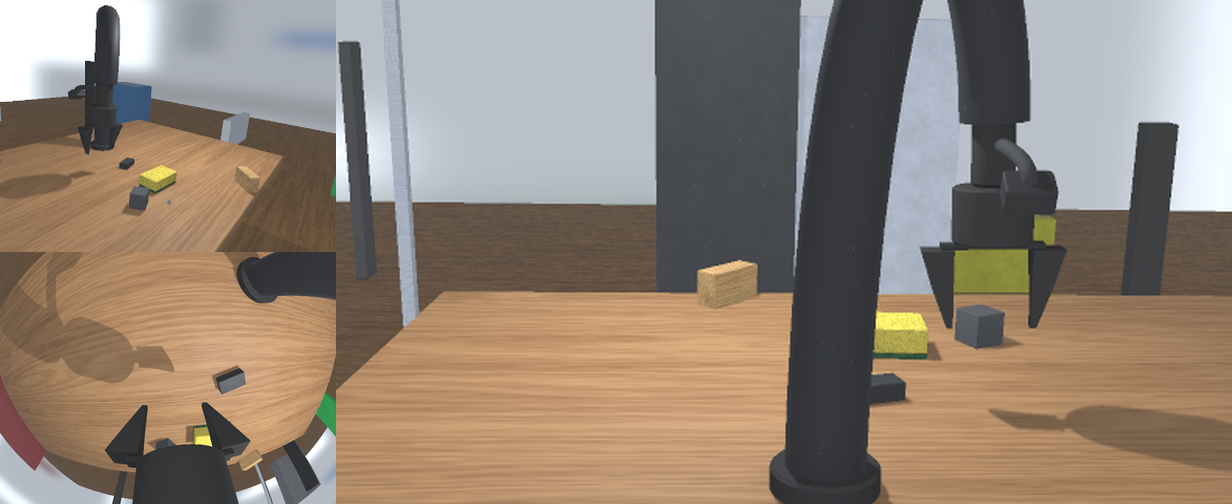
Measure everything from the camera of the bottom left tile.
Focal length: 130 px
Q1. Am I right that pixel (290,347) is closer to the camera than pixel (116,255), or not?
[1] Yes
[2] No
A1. 2

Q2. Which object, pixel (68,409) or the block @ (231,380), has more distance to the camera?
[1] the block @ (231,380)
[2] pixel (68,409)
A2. 2

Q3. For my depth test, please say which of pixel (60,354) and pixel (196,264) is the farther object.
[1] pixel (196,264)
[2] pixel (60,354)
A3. 2

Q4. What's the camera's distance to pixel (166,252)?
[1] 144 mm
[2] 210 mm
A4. 1

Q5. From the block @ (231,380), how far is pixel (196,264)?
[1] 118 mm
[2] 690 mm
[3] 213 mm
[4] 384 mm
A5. 3

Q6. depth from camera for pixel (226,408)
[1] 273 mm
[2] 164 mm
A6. 1

